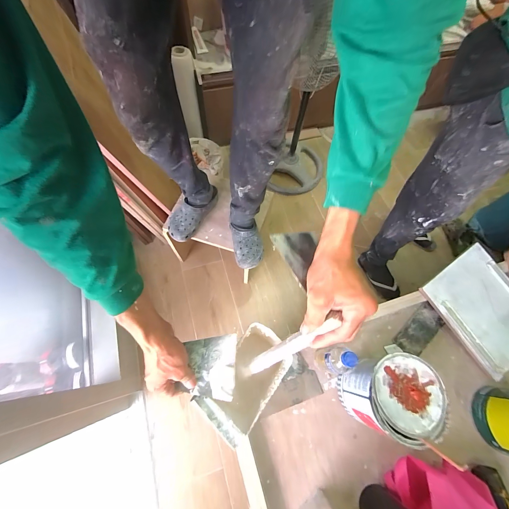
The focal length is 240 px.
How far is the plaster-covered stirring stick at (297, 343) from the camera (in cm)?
36.6
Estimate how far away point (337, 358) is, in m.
0.583
